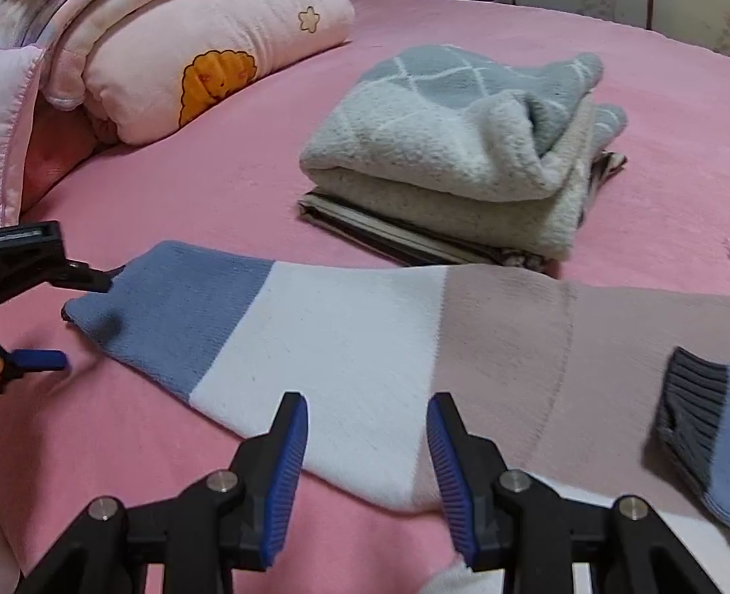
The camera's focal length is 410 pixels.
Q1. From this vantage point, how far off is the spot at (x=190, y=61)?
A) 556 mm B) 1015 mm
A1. A

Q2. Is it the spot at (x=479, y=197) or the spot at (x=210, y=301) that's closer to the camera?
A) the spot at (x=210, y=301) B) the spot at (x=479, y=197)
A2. B

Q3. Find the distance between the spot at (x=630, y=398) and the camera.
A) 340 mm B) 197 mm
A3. B

